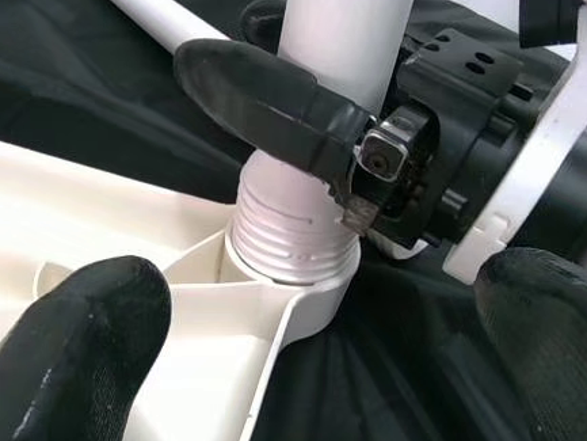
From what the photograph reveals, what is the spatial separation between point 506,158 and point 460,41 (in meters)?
0.04

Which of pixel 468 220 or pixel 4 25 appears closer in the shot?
pixel 468 220

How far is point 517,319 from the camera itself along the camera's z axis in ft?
0.30

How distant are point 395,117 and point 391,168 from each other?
1.4 cm

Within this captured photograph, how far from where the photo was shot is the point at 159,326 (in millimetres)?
97

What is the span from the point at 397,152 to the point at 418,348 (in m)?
0.12

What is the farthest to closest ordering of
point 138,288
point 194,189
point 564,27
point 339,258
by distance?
point 194,189 > point 339,258 > point 564,27 > point 138,288

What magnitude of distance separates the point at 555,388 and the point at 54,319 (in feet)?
0.23

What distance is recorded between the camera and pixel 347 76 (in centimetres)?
15.4

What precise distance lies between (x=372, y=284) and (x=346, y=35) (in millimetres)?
128

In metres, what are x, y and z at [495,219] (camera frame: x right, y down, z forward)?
(0.051, 0.000, 0.141)

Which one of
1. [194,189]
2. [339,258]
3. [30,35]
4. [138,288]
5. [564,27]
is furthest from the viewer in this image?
[30,35]

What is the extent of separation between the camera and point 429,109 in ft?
0.47

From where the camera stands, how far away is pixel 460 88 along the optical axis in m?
0.14

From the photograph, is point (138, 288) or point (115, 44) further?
point (115, 44)

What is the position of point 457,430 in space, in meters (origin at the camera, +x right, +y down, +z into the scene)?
(0.061, 0.078, 0.203)

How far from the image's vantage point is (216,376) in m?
0.19

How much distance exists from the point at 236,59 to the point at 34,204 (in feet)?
0.45

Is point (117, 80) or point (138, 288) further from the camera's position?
point (117, 80)

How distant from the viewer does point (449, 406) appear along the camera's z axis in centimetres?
20.9

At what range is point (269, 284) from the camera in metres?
0.20

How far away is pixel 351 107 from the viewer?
5.60 inches

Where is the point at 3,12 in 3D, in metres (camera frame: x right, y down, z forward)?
(-0.201, -0.144, 0.377)
